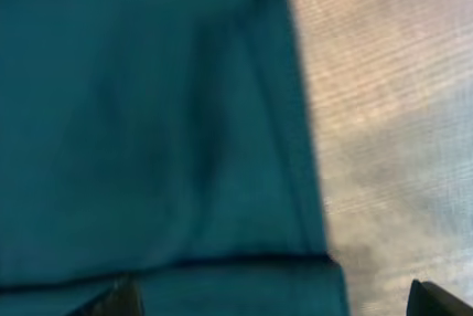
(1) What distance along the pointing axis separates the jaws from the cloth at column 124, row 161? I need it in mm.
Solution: 103
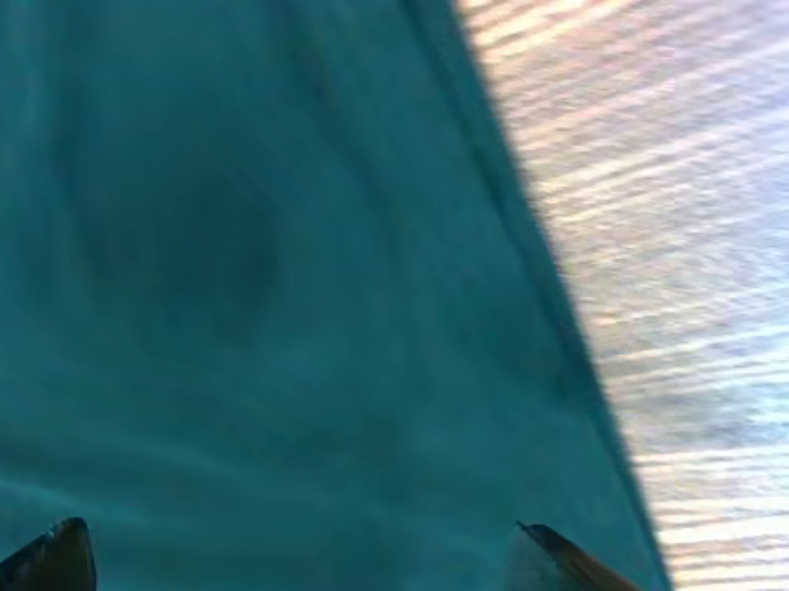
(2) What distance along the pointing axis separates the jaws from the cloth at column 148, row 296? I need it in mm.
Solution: 95
